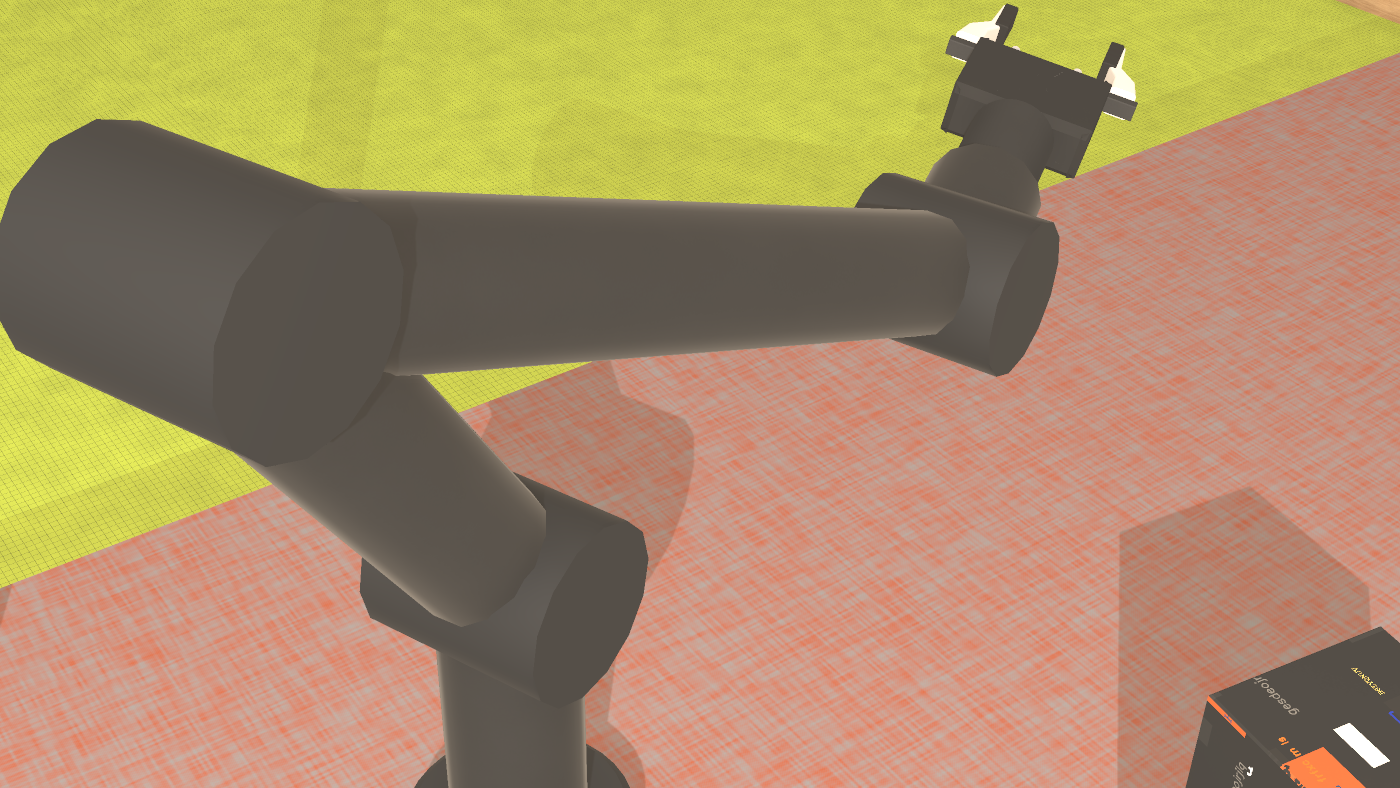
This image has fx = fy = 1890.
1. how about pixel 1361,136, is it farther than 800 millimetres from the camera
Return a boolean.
True
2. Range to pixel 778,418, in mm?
1046
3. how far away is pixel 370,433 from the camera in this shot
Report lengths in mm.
543
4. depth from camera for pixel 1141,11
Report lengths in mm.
3509
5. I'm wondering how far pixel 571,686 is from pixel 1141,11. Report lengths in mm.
3067
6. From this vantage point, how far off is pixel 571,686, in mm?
683
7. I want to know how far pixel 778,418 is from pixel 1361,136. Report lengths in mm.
539
